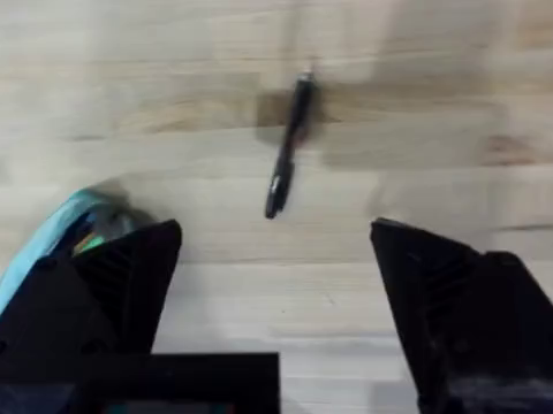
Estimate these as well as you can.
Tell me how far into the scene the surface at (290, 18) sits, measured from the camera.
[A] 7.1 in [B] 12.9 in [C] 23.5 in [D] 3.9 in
[B]
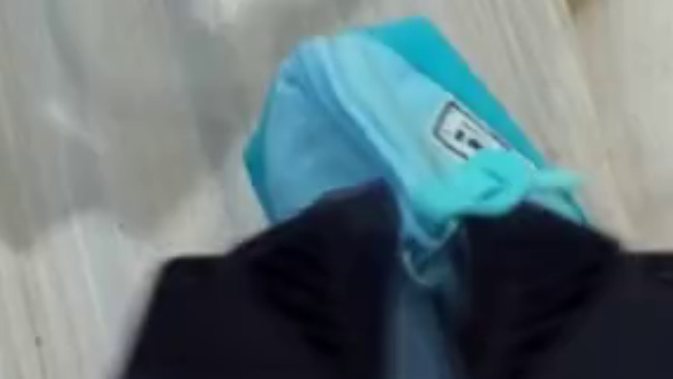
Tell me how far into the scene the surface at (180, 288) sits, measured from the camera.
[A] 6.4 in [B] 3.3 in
[A]
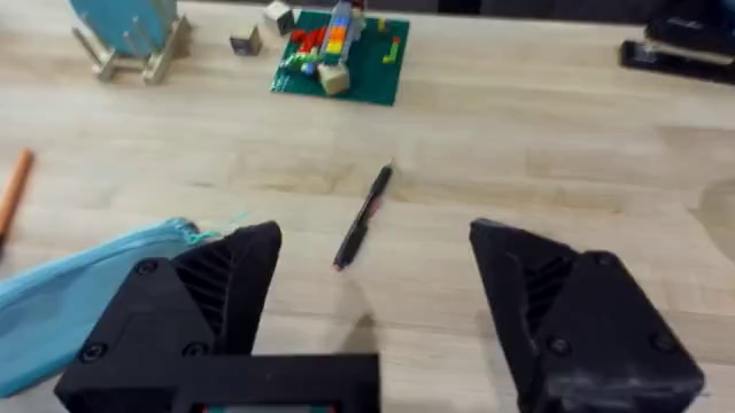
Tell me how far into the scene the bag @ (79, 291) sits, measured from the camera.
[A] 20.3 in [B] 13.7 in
[B]
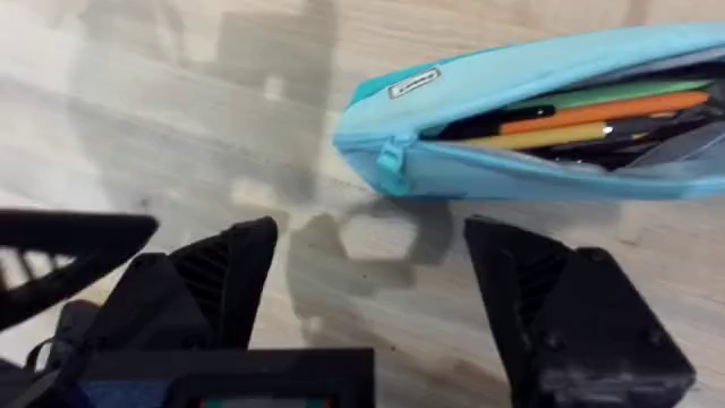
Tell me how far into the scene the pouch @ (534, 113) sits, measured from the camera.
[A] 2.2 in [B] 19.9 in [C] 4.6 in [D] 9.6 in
[D]
